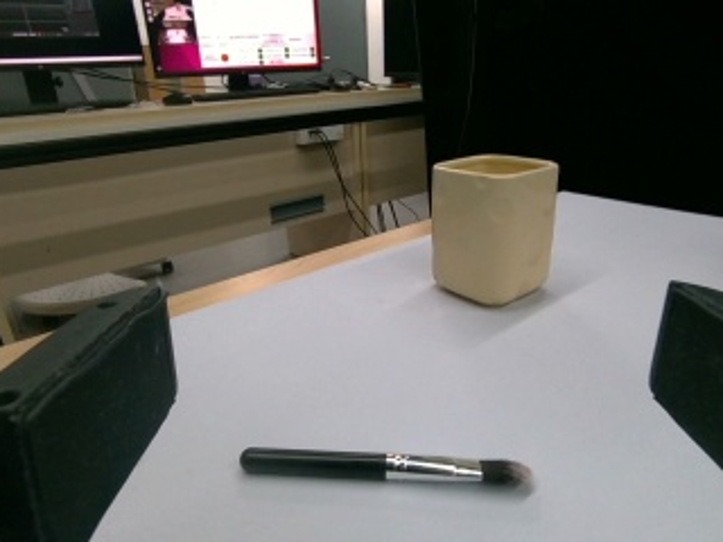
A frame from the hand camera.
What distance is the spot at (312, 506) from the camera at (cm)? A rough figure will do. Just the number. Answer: 23
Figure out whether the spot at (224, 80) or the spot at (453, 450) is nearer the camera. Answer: spot at (453, 450)
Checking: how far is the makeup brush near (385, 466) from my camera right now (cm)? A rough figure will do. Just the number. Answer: 24
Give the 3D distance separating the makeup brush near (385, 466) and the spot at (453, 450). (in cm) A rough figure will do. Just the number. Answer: 4
